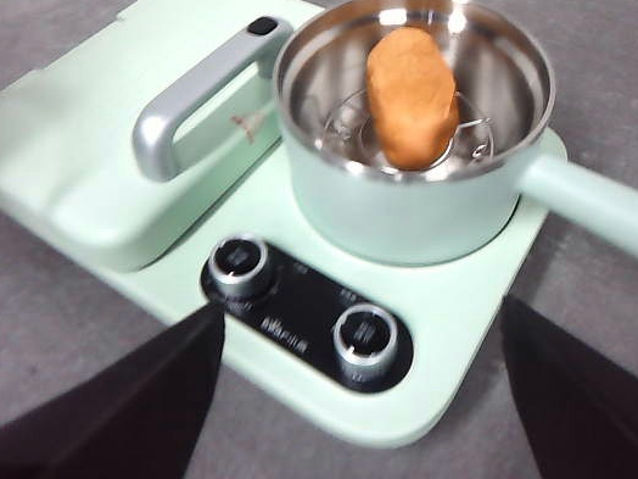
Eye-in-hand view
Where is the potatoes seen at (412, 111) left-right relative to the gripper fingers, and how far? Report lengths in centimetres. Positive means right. 2.7
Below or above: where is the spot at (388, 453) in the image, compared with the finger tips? Below
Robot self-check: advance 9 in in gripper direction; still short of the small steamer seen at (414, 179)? No
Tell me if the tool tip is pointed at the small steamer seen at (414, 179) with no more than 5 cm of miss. Yes
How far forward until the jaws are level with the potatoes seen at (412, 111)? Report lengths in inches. 7.6
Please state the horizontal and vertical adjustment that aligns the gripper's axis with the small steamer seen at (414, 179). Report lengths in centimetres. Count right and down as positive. 2.5, 2.1
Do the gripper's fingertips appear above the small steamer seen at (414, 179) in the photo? No
